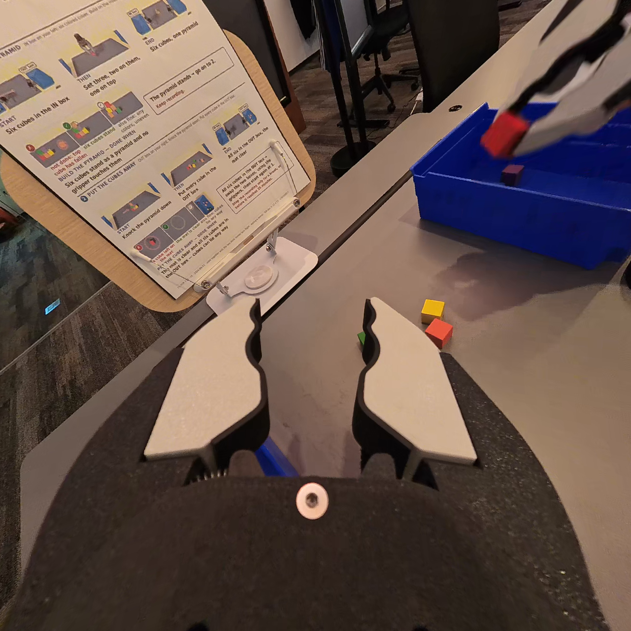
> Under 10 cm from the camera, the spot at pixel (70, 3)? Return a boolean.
false
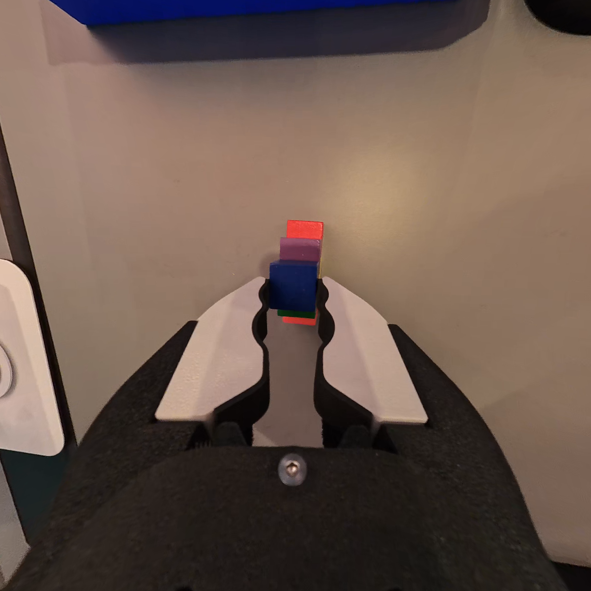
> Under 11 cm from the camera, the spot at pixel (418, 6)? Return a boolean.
false
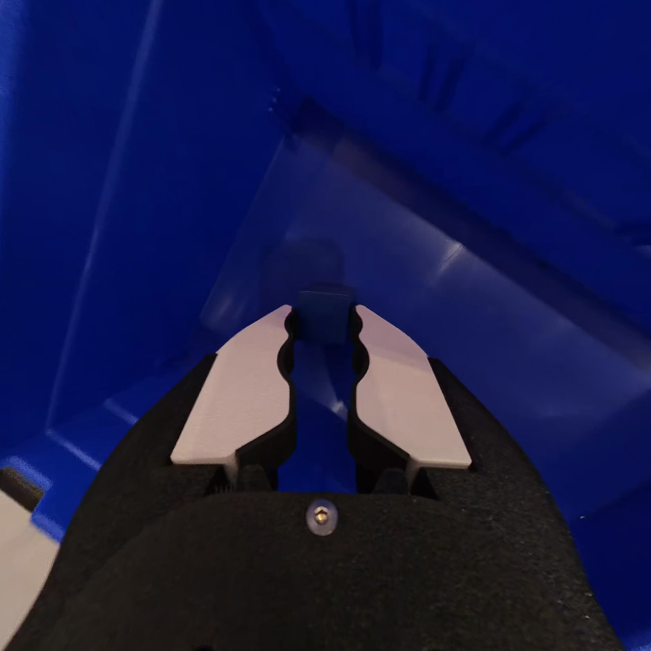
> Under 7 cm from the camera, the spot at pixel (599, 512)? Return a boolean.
false
